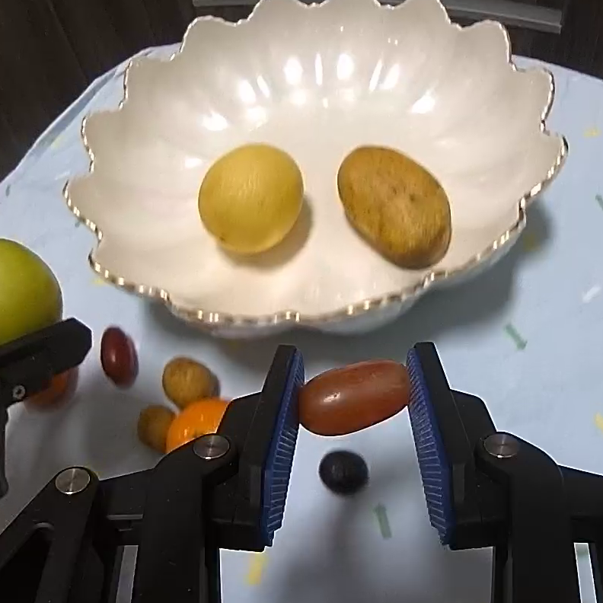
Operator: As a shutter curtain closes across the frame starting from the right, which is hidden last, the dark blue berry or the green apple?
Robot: the green apple
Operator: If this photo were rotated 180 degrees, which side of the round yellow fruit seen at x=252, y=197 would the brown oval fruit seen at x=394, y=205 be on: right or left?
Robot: left
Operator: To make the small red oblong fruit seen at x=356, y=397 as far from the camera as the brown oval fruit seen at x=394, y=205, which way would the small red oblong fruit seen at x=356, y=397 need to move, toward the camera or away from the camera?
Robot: away from the camera
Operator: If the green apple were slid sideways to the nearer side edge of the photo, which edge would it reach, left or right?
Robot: left
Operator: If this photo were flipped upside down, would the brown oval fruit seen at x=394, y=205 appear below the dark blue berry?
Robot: yes
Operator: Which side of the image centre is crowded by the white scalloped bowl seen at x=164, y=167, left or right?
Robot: left
